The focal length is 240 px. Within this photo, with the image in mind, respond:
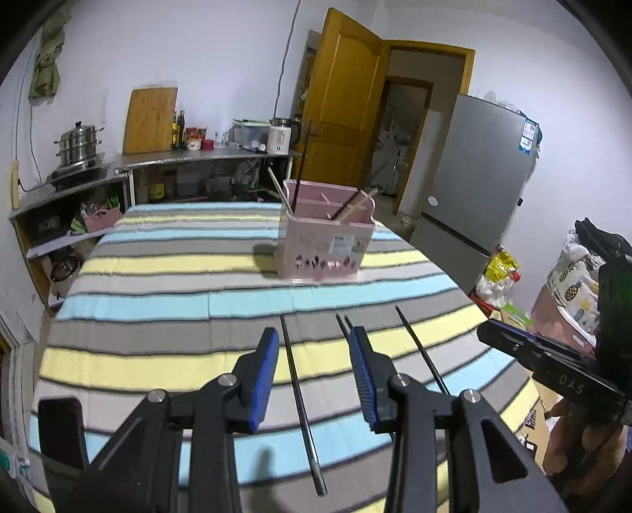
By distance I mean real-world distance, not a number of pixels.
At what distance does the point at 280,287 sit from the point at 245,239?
156 mm

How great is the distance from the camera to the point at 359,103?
1.652 m

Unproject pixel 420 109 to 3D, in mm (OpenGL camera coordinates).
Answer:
(1581, 2376, -2721)

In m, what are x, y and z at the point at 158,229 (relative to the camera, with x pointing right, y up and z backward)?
(-0.327, 0.087, -0.436)

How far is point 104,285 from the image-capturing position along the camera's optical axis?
27.6 centimetres

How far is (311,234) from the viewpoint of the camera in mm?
355

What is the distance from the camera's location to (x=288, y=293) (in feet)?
1.184

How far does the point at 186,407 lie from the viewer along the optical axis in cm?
6.4

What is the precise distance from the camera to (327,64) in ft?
4.134

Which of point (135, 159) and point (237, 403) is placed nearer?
point (237, 403)

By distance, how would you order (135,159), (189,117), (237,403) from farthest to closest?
(189,117)
(135,159)
(237,403)

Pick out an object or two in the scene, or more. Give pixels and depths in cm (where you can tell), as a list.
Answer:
- phone [59,425]
- fridge [474,177]: 98.7 cm
- pink utensil holder [325,240]: 36.8 cm
- striped cloth [157,308]: 28.0 cm

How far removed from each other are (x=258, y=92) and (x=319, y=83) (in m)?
0.456

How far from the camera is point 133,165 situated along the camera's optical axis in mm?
848

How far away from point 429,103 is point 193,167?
2871 millimetres

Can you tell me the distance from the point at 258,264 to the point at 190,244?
143 millimetres

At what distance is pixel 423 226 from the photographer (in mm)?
1289

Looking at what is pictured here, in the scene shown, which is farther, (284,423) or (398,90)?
(398,90)
